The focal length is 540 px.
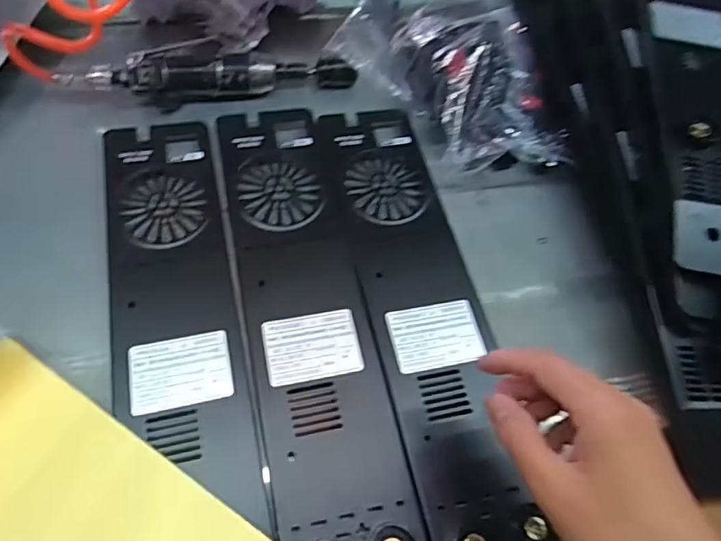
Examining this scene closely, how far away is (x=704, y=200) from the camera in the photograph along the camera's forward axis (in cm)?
44.2

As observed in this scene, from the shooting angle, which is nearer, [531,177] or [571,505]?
[571,505]

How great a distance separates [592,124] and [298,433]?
379 millimetres

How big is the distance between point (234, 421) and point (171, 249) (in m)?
0.15

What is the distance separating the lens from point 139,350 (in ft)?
1.31

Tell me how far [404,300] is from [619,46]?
0.33 metres

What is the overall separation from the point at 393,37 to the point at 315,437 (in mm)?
438

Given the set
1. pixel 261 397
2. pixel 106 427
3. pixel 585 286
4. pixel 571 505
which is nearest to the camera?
pixel 571 505

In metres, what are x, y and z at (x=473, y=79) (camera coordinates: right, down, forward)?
(0.105, -0.178, 0.496)

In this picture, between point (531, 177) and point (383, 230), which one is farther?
point (531, 177)

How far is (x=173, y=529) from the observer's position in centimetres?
33.9

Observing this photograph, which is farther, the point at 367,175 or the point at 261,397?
the point at 367,175

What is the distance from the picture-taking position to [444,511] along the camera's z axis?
15.35 inches

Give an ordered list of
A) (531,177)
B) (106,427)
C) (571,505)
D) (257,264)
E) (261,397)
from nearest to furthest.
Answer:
(571,505)
(106,427)
(261,397)
(257,264)
(531,177)

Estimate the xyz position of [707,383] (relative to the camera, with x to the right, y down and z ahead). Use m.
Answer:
(0.259, 0.082, 0.435)

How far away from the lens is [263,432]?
392 millimetres

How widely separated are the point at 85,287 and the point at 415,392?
0.29 meters

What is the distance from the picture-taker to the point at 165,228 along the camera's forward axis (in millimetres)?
449

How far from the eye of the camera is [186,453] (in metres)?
0.38

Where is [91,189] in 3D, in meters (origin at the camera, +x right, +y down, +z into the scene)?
(-0.251, -0.076, 0.483)

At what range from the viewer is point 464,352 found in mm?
444

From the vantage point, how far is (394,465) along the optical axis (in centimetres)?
39.9

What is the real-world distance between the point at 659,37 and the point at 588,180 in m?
0.16
